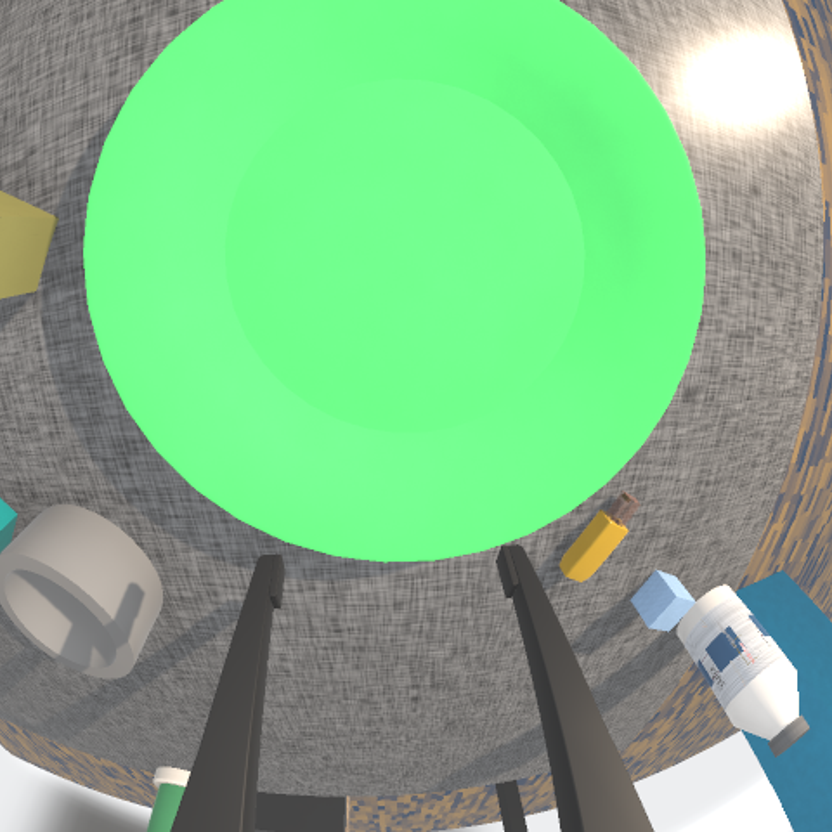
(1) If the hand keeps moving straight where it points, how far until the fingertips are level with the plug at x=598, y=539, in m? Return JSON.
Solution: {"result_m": 0.04}
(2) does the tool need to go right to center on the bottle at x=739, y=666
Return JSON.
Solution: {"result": true}
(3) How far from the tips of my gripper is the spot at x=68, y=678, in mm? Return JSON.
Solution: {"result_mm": 369}
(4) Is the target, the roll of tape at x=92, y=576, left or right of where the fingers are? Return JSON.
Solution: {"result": "left"}
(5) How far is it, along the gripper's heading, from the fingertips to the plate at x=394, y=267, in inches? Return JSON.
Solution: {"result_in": 3}
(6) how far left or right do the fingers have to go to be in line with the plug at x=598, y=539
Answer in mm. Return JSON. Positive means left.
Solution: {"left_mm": -113}
